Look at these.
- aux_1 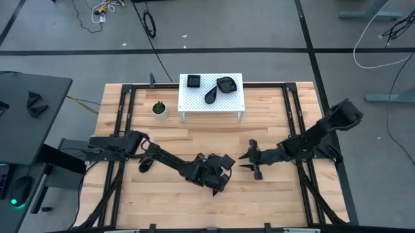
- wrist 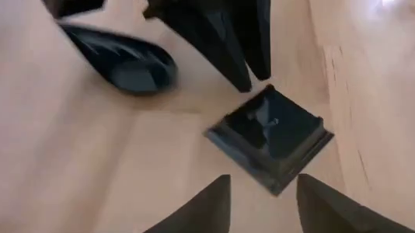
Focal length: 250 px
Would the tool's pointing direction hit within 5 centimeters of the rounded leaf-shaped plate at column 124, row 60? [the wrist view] no
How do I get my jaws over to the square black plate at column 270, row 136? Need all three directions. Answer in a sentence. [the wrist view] You'd move 1 centimeter right, 0 centimeters up and 5 centimeters forward.
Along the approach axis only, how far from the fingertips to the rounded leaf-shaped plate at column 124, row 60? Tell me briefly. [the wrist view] About 9 centimeters along the axis.
